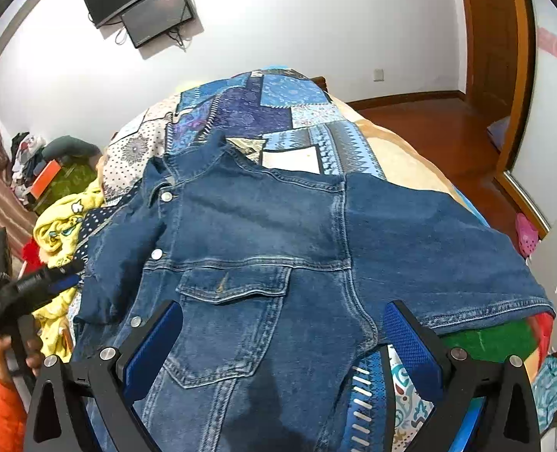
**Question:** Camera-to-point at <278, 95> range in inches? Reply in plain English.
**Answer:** I'd estimate 24.8 in.

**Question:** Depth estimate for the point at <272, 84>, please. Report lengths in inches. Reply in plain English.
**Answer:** The depth is 25.8 in.

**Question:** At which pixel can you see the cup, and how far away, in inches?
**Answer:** I don't see any cup in this image.

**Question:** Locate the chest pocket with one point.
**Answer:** <227, 321>

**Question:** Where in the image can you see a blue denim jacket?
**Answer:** <258, 228>

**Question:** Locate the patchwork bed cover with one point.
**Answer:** <272, 105>

